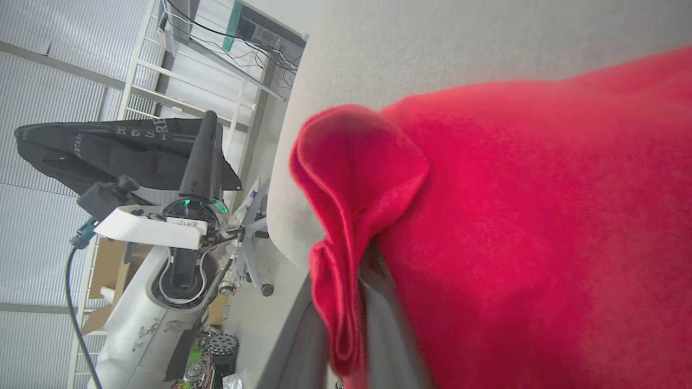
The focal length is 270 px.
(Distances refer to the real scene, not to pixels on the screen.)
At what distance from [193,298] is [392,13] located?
1.090ft

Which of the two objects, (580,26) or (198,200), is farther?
(198,200)

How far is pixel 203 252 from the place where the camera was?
24.7cm

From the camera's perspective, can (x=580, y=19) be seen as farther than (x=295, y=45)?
No

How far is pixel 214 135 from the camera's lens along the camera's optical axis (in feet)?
0.82

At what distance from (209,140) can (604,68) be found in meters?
0.27

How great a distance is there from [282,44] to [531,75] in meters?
1.39

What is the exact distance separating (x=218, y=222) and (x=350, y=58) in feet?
0.79

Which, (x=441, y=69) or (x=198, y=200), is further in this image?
(x=198, y=200)

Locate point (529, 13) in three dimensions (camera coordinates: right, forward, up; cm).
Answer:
(9.2, 12.8, 10.1)

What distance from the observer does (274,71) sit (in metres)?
1.75

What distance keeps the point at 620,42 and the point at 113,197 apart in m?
0.35

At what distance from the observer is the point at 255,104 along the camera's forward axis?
2017mm

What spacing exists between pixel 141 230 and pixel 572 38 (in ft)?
0.98

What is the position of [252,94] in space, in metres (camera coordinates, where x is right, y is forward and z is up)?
(-0.698, 2.007, 0.912)

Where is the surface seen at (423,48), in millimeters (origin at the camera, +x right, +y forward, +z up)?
(58, 196, 124)

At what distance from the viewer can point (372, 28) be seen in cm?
28.1

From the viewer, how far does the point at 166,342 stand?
248 mm

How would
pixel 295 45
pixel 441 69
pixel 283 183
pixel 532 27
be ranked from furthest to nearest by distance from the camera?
1. pixel 295 45
2. pixel 283 183
3. pixel 441 69
4. pixel 532 27

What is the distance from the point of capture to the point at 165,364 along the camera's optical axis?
249 millimetres

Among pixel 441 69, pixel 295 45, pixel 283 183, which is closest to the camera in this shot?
pixel 441 69

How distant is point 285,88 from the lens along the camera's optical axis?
70.24 inches

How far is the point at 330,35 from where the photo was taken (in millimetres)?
424
